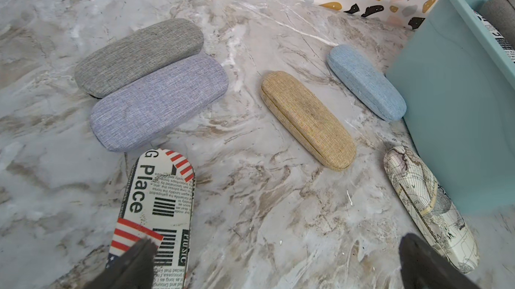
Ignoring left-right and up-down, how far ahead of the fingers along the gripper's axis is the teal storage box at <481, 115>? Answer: I'd say 20.8 cm.
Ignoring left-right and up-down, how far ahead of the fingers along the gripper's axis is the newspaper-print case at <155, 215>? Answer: I'd say 9.1 cm.
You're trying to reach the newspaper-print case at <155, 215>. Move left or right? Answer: Confirmed: left.
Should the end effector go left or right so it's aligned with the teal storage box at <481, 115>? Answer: right
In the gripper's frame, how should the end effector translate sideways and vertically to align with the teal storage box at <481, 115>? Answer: The sideways and vertical offset from the gripper's axis to the teal storage box at <481, 115> is 25.5 cm to the right and 5.8 cm down.
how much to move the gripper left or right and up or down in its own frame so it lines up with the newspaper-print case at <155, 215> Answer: It's 10.4 cm to the left and 8.7 cm down in the gripper's frame.
